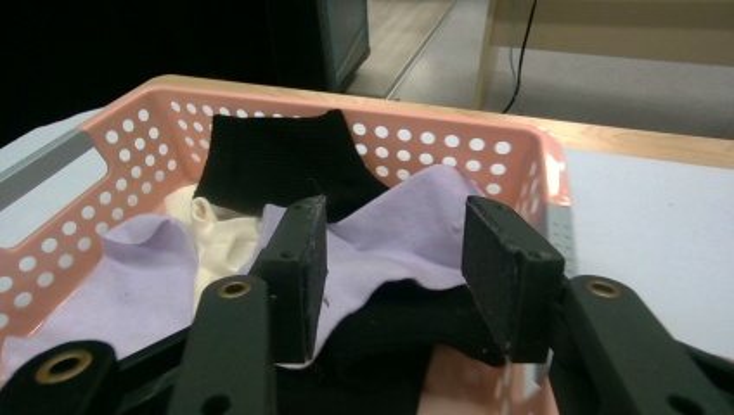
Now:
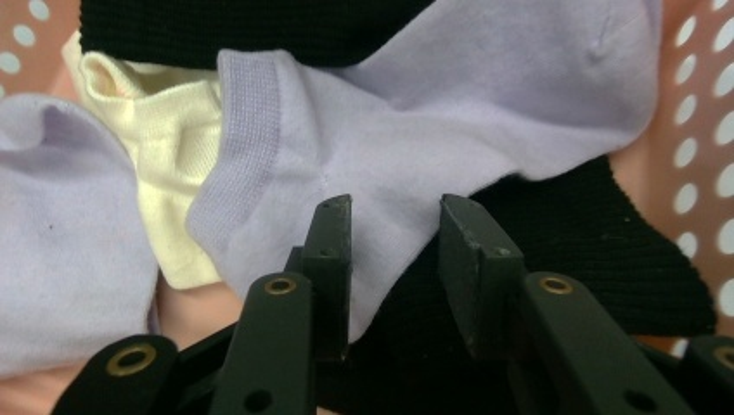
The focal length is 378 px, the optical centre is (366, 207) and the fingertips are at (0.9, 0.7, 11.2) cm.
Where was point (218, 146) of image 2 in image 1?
[252, 252]
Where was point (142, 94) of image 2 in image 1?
[218, 220]
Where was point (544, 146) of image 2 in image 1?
[439, 275]
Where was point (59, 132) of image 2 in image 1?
[159, 236]
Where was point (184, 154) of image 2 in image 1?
[232, 254]
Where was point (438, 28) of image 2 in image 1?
[382, 209]
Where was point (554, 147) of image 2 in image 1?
[444, 277]
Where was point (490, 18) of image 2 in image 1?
[409, 207]
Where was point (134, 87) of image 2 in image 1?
[214, 216]
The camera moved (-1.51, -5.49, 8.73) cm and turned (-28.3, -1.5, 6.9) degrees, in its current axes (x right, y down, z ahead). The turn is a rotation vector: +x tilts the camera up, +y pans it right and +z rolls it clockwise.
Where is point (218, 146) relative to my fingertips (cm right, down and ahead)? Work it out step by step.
Match in image 1: (252, 252)
Lens distortion: small
Corrected for the turn = (252, 252) rotated by (28.3, 1.5, -6.9) degrees = (251, 73)
Disparity in y = 73 − 146 = -73 px
Pixels from centre = 73 − 207 = -134 px
Depth = (focal length × move down − pixels from centre × move ahead) ÷ disparity = (378 × (-5.49) − (-134) × 8.73) ÷ (-73) = (-2075.22 − (-1169.82)) ÷ (-73) = -905.4 ÷ (-73) = 12.4 cm
Right of the camera = (x − centre x) × depth ÷ focal length = (218 − 366) × 12.4 ÷ 378 = -4.9 cm
Down from the camera = (y − centre y) × depth ÷ focal length = (146 − 207) × 12.4 ÷ 378 = -2.0 cm
From the fingertips = (right, down, depth) − fingertips = (-4.9, -2.0, 12.4) − (0.9, 0.7, 11.2) = (-5.8, -2.7, 1.2) cm
Would the fingertips close on that exact spot? no
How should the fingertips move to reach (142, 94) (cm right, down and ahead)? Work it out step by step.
Match in image 1: (218, 220)
Lens distortion: small
Corrected for the turn = (218, 220) rotated by (28.3, 1.5, -6.9) degrees = (206, 42)
Disparity in x = 206 − 142 = 64 px
Pixels from centre = 206 − 366 = -160 px
Depth = (focal length × move right − pixels from centre × move ahead) ÷ disparity = (378 × (-1.51) − (-160) × 8.73) ÷ 64 = (-570.78 − (-1396.8)) ÷ 64 = 826.02 ÷ 64 = 12.9 cm
Right of the camera = (x − centre x) × depth ÷ focal length = (142 − 366) × 12.9 ÷ 378 = -7.6 cm
Down from the camera = (y − centre y) × depth ÷ focal length = (94 − 207) × 12.9 ÷ 378 = -3.9 cm
From the fingertips = (right, down, depth) − fingertips = (-7.6, -3.9, 12.9) − (0.9, 0.7, 11.2) = (-8.5, -4.6, 1.7) cm
Would the fingertips close on that exact spot? no
